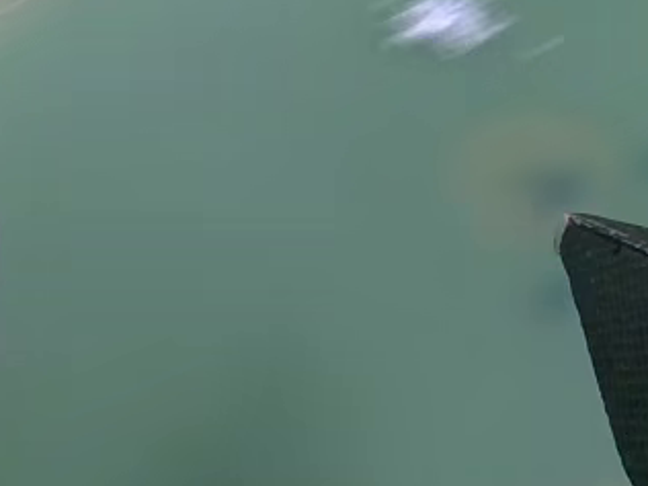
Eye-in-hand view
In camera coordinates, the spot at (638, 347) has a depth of 3.6 inches.
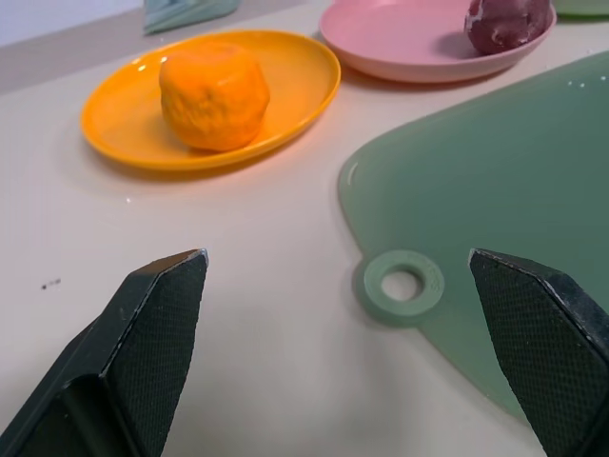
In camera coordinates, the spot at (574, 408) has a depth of 2.5 inches.
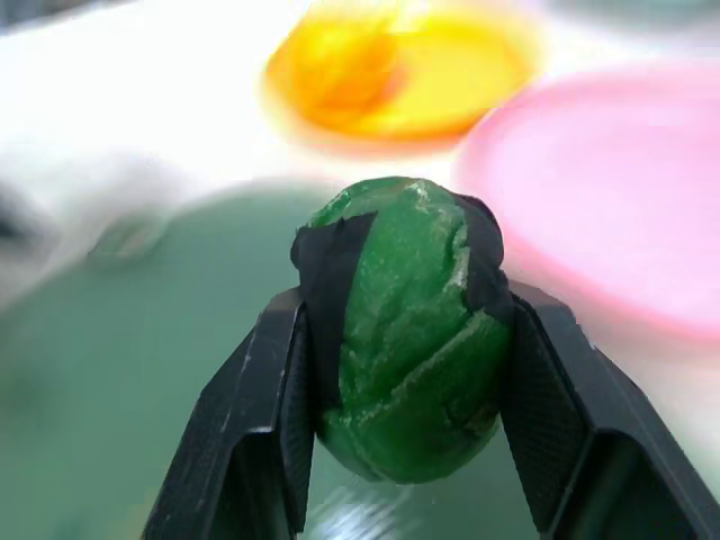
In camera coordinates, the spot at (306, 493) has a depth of 2.7 inches.
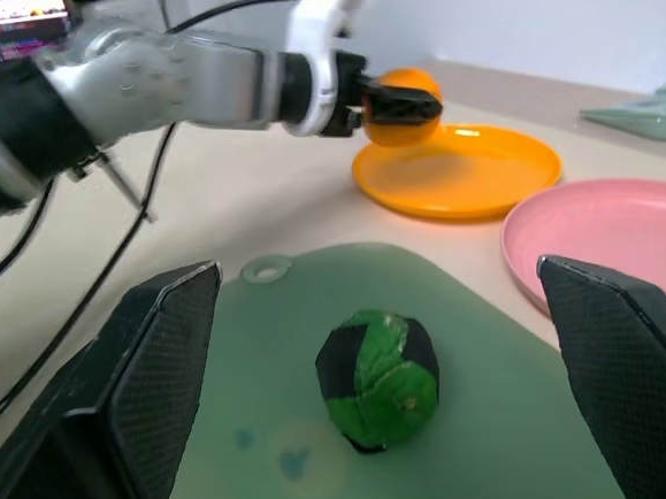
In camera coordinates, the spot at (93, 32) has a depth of 9.2 inches.
